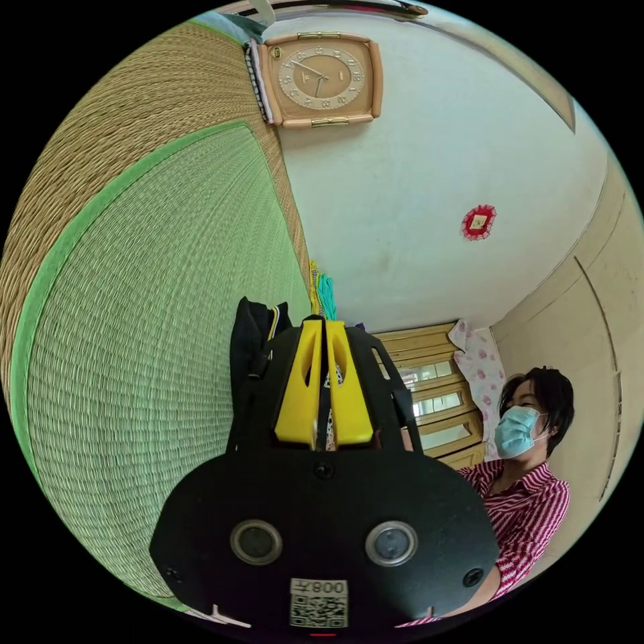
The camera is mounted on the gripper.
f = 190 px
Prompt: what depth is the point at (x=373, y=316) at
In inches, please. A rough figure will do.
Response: ~67 in

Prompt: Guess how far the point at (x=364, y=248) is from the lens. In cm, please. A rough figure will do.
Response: ~97 cm

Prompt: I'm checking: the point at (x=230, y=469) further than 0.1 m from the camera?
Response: No

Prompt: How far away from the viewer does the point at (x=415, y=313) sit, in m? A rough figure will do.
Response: ~1.72 m

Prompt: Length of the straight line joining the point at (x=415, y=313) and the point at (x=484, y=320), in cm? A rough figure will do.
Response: ~139 cm

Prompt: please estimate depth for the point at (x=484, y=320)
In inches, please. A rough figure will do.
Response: ~82 in

